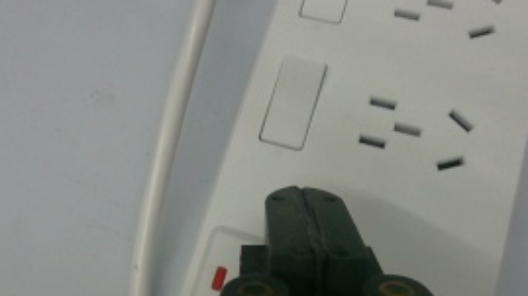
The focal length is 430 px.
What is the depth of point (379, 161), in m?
0.123
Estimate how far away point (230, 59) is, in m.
0.165
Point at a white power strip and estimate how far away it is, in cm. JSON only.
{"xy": [389, 104], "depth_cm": 12.8}
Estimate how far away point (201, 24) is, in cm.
14.2
